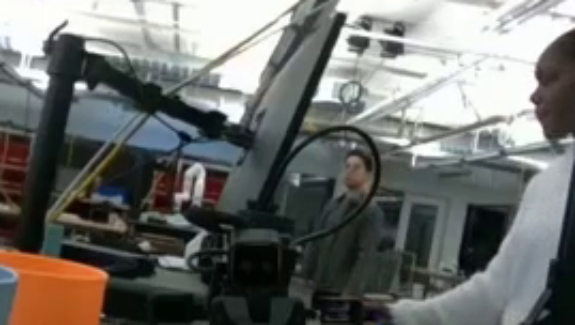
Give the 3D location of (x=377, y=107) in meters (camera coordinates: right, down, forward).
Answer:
(0.645, -0.391, 5.337)

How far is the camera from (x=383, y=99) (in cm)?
535.3

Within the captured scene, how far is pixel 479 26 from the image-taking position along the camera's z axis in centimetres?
524.5

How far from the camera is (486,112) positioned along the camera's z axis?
538.2cm

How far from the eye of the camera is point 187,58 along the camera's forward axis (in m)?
5.32

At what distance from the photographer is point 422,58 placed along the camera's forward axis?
532.6 centimetres

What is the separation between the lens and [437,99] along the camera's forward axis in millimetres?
5370

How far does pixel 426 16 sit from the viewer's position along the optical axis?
17.280ft

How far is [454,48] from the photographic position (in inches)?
207.16

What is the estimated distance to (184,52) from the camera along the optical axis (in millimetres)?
5316
